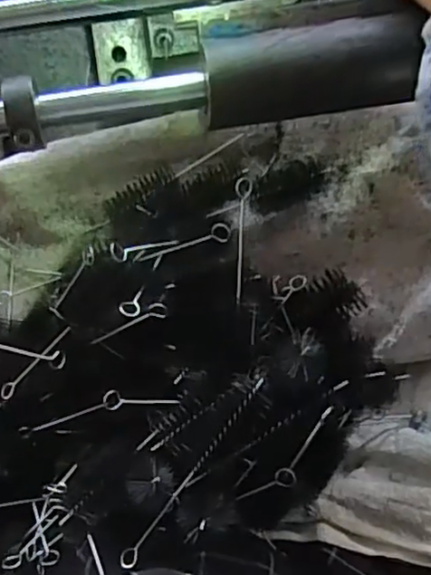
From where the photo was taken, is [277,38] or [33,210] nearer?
[277,38]

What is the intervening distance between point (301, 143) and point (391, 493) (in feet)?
0.784

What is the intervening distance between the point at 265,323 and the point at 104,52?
20.8 cm

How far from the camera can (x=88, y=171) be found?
16.09 inches

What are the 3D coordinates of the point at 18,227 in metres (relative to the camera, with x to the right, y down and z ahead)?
(-0.131, -0.038, 0.405)

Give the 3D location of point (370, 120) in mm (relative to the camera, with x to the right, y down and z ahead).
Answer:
(93, -100, 426)

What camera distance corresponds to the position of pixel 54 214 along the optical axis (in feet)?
1.341

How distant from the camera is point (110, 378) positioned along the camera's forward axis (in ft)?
1.167

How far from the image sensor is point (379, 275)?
44.5 cm

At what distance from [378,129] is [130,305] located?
0.210 metres

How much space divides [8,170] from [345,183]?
0.710ft

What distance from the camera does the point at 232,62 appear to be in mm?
308

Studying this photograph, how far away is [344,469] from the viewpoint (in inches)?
17.64

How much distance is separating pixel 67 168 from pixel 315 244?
6.64 inches

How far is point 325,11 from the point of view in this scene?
32.7 cm

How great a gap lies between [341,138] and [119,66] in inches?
5.87

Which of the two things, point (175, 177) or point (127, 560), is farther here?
point (175, 177)

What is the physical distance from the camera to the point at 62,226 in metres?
0.412

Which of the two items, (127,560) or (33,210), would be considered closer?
(127,560)

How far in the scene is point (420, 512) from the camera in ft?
1.351

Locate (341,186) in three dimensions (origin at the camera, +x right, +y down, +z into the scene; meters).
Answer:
(0.079, -0.062, 0.434)
